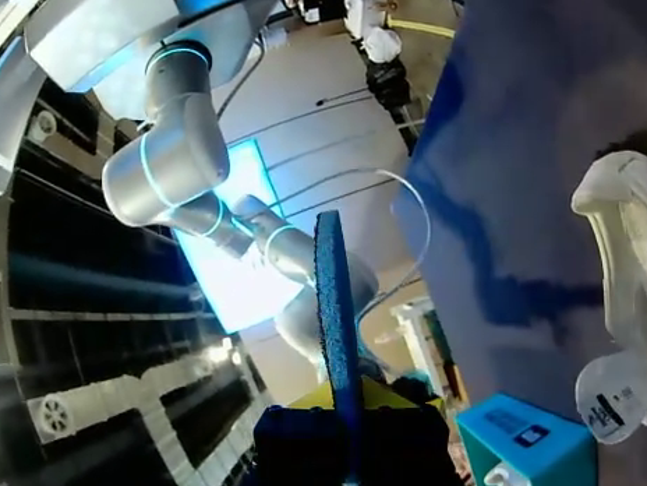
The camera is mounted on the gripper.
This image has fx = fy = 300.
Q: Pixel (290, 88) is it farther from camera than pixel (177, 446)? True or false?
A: false
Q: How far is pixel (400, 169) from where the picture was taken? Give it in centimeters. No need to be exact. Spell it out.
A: two hundred twenty-eight centimetres
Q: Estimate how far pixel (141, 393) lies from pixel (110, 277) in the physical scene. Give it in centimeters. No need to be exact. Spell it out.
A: two hundred four centimetres
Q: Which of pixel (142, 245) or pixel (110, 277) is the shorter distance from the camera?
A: pixel (110, 277)
